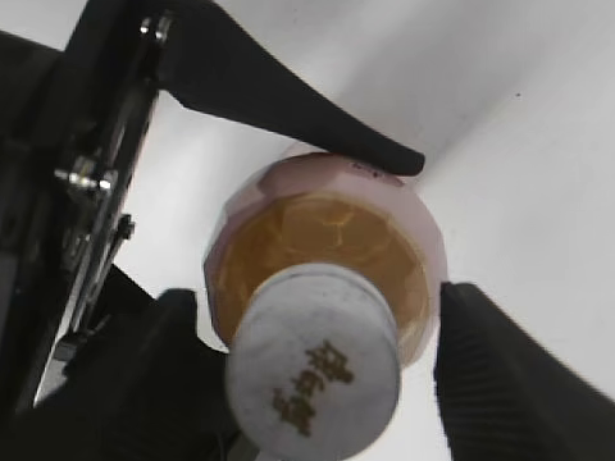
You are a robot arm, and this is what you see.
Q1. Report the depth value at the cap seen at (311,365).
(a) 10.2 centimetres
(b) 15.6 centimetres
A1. a

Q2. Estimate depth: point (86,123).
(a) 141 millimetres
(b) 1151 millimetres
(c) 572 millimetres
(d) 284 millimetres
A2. a

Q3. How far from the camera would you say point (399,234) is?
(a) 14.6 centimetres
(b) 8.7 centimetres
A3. a

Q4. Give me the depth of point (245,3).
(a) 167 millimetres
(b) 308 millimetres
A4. b

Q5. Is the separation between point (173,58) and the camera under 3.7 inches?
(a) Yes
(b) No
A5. b

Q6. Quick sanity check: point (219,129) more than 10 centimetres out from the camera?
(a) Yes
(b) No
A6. a

